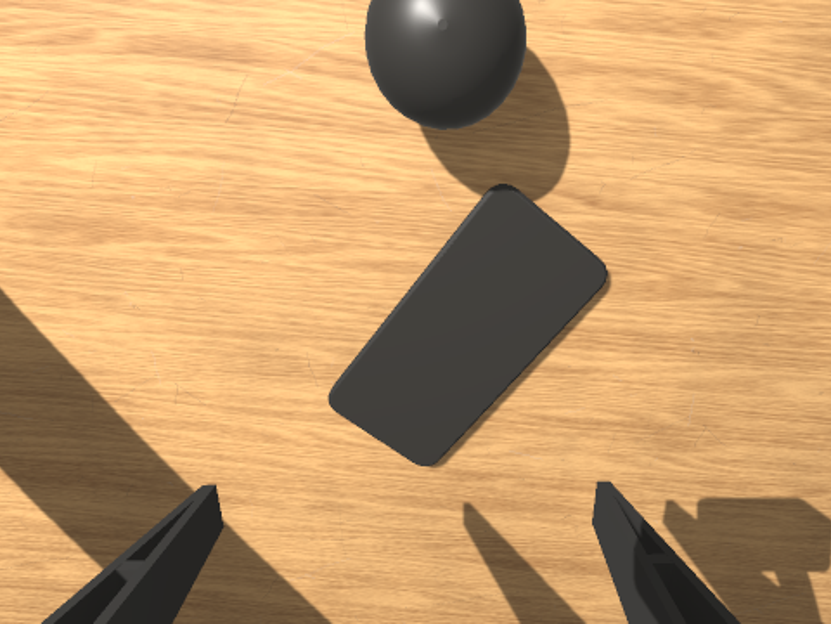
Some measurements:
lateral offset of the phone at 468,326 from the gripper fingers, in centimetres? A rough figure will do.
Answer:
2 centimetres to the right.
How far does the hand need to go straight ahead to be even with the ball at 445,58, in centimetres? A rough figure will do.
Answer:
5 centimetres.
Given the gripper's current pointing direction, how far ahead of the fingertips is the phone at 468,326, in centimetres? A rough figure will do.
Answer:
10 centimetres.
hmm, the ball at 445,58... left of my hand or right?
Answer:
Right.
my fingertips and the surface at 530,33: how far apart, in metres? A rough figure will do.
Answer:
0.18 metres.
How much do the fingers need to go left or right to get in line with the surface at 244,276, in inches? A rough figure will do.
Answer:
3 inches to the left.
